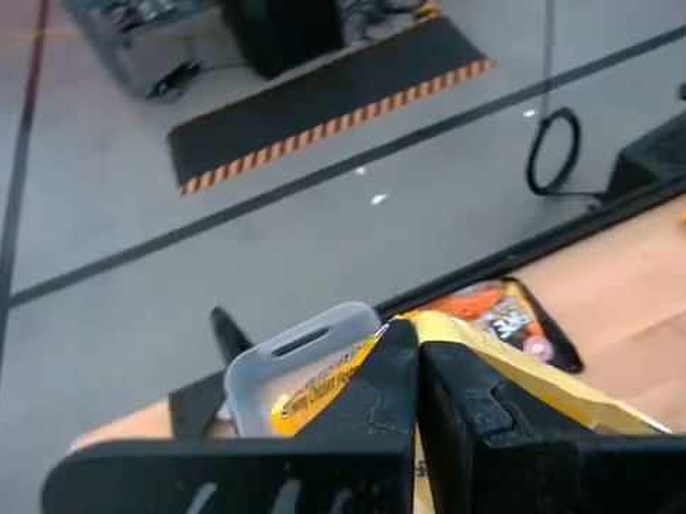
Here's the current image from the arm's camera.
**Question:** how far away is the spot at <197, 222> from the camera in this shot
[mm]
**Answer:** 1854 millimeters

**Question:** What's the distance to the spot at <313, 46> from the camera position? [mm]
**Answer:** 2294 millimeters

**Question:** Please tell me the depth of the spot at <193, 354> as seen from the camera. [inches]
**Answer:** 59.3 inches

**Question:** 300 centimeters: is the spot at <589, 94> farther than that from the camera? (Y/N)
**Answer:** N

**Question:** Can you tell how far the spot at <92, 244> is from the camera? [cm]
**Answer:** 191.7 centimeters

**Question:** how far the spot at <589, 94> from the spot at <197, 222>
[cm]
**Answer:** 164.8 centimeters

